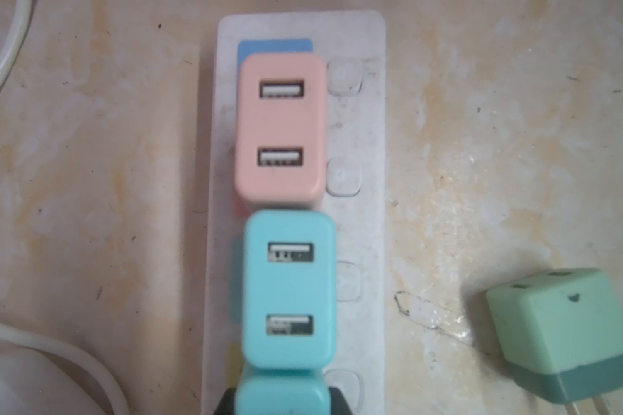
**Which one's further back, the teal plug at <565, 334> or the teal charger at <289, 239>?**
teal plug

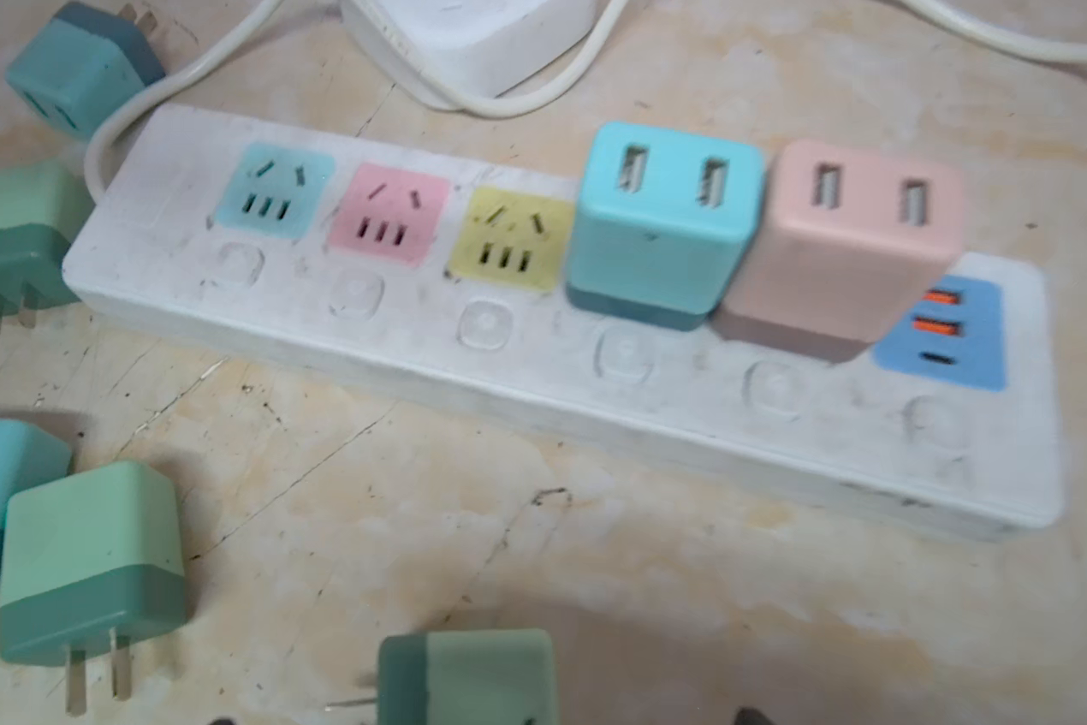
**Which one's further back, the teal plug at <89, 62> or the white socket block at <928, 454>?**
teal plug

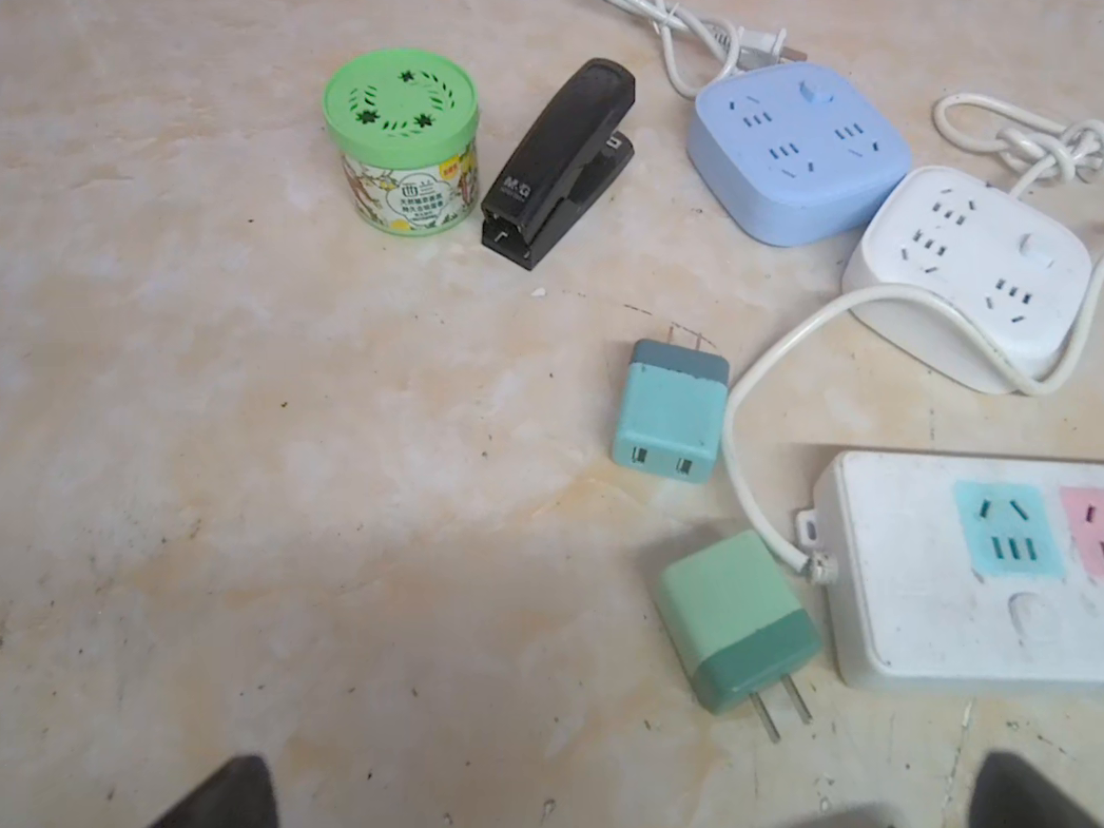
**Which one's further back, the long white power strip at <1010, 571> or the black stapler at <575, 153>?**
black stapler

